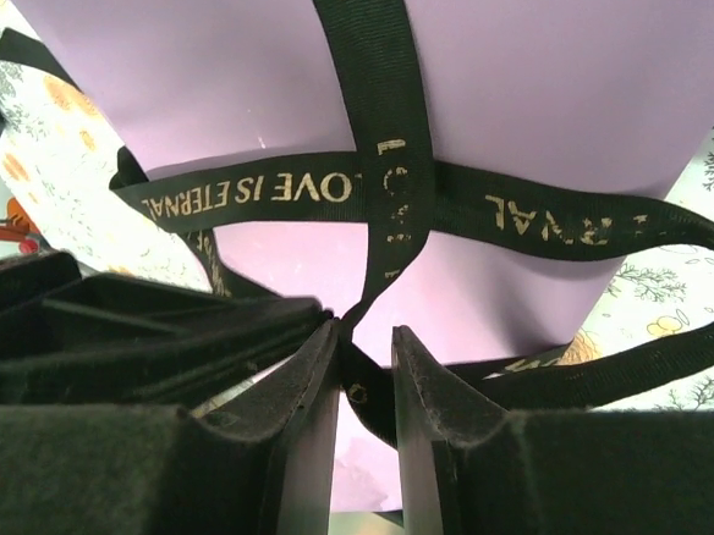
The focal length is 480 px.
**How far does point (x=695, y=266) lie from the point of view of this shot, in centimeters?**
16.2

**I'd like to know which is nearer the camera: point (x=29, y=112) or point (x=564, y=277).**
point (x=564, y=277)

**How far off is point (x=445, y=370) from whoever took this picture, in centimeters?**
10.0

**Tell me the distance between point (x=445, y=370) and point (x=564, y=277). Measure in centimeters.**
7.8

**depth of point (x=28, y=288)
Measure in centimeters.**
14.4

